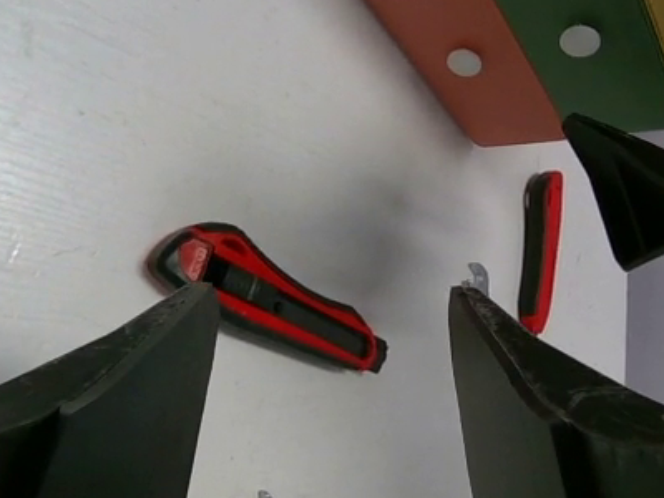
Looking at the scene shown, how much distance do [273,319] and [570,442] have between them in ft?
0.81

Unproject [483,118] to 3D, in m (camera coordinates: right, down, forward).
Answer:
(0.104, -0.089, 0.438)

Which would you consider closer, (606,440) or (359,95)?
(606,440)

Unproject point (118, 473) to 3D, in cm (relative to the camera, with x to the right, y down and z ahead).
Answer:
(-3.0, 3.2, 9.4)

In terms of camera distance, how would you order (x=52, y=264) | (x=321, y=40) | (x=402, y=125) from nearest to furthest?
(x=52, y=264), (x=321, y=40), (x=402, y=125)

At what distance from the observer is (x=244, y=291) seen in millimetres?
292

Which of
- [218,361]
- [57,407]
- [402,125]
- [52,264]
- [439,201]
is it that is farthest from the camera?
[439,201]

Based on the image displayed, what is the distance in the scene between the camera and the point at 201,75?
0.970 feet

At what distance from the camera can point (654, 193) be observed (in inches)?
11.08

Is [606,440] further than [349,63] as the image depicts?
No

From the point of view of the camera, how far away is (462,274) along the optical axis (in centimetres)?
47.0

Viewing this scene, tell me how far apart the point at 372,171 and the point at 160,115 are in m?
0.15

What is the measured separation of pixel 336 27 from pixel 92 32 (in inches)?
6.02

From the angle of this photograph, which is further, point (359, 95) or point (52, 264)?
point (359, 95)

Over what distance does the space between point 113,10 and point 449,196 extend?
10.54 inches

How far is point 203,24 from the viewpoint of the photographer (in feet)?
0.97

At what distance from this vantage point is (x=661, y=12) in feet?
1.04

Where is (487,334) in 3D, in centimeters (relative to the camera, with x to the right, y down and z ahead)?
(2.6, 1.4, 11.0)

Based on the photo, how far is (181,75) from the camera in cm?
28.7

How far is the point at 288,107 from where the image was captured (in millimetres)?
337

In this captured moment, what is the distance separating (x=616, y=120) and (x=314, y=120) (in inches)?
7.50

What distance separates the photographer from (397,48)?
41.1 centimetres

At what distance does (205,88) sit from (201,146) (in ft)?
0.09
